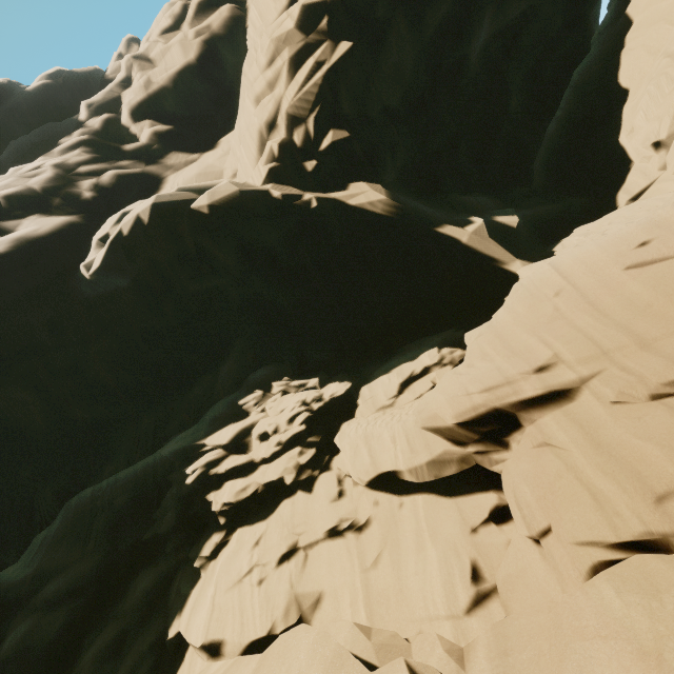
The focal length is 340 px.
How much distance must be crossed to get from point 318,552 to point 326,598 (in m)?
1.20

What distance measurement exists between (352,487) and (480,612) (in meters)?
4.81

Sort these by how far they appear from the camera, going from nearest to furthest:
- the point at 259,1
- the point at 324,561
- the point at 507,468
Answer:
the point at 507,468
the point at 324,561
the point at 259,1

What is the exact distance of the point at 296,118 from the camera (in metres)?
20.5

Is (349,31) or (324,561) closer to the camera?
(324,561)

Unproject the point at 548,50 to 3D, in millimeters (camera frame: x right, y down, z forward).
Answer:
(14147, -19227, 22578)

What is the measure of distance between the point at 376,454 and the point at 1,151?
198 feet

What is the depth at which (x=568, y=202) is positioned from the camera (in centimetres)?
1720

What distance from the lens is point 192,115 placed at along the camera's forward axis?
3388 centimetres

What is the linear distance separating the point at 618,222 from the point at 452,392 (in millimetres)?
9309

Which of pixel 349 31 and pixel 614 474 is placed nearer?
pixel 614 474

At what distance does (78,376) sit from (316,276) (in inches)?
603

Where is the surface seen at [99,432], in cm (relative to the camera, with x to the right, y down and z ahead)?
(-1450, 582, 2058)

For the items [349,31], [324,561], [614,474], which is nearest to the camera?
[614,474]

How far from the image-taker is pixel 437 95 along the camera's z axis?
21578mm

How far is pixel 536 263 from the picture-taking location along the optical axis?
14.2 m

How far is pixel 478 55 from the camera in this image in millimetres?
22109

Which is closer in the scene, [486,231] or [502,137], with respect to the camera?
[486,231]

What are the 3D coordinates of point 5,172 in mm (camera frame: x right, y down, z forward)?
(-32556, -16200, 33125)

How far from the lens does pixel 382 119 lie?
21.3m

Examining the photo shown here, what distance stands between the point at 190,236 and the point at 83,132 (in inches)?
1115

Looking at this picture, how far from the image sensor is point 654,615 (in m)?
3.28

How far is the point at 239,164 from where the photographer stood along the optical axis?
23.8 metres
